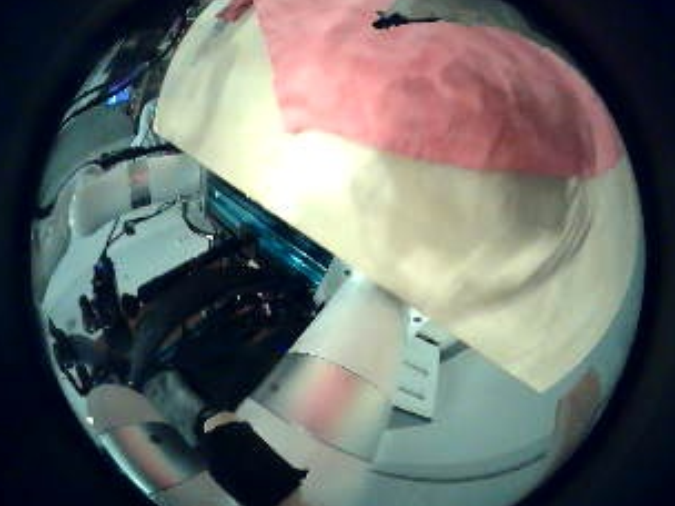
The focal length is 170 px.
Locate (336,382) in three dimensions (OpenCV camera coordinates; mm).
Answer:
(-1, 77, 84)

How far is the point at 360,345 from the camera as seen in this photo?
10.7 cm

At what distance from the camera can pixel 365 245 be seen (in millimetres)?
141

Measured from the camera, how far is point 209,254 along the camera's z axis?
21.4 centimetres

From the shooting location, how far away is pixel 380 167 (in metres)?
0.110

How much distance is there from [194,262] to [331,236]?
0.209 metres

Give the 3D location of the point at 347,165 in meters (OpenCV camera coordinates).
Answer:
(0.008, -0.068, 0.120)

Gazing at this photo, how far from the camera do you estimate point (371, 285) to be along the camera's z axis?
160 millimetres

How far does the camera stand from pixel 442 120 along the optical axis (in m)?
0.076

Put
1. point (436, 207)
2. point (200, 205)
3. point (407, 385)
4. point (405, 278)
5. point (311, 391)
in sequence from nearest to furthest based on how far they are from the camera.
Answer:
point (311, 391), point (436, 207), point (405, 278), point (200, 205), point (407, 385)

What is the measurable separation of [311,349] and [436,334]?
3.995 ft

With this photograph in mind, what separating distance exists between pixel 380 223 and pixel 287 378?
12.8 centimetres

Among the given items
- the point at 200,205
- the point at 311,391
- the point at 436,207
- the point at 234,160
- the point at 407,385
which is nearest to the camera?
the point at 311,391

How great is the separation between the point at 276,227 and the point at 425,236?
20.6cm

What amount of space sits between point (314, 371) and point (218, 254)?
230 millimetres

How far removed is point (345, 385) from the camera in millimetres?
84

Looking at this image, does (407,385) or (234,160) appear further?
(407,385)

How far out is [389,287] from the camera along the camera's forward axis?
0.146 meters

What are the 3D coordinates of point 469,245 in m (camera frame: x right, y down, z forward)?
(0.096, -0.006, 0.102)

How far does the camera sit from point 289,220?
16.5 centimetres

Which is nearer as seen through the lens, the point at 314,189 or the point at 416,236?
the point at 416,236

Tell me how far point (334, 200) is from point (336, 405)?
14.4 centimetres
